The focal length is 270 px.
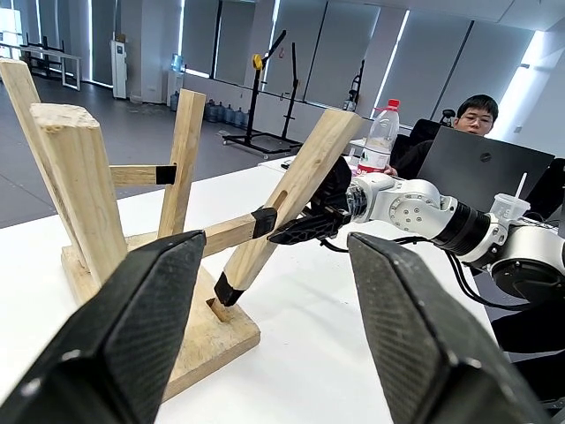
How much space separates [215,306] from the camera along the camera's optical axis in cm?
31.2

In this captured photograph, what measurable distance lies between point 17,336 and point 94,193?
23.3cm

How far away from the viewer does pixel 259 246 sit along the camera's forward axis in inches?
10.51

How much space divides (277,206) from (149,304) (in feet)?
0.654

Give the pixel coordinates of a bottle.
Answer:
[381, 132]

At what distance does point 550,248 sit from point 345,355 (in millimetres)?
259

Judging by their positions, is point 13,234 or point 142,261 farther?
point 13,234

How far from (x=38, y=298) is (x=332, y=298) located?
376 millimetres

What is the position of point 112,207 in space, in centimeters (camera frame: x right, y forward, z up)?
(-9.6, 15.2, 1.0)

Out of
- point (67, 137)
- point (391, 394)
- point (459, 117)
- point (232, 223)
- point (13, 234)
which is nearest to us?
point (391, 394)

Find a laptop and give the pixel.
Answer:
(480, 172)

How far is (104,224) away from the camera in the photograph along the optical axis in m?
0.154

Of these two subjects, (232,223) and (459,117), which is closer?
(232,223)

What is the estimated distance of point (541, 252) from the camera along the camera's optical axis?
11.46 inches

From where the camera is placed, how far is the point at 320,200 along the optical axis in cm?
29.1

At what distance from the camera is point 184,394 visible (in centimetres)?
24.9

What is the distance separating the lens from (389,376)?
0.068 meters

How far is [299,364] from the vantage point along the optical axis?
30.8cm

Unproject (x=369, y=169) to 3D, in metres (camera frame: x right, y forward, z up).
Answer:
(0.293, 0.895, 0.189)
